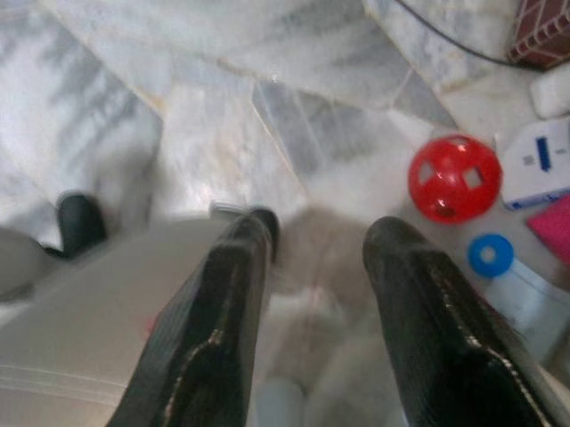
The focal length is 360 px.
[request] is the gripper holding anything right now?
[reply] No, the two dark fingers are apart with nothing gripped between them.
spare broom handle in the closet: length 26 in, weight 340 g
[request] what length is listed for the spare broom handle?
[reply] 26 in
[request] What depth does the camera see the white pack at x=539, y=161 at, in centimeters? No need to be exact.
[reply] 62 cm
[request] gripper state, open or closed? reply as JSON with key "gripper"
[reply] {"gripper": "open"}
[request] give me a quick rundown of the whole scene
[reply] Two dark gripper fingers reach over a grey-white marble-look floor. On the right there's a red ball-like object with pale square patches, a round blue piece by a pale object, a pink item and some white items, with a dark red gridded object and a black cable near the top. A large pale rounded surface fills the lower left, and the image is fairly blurry.
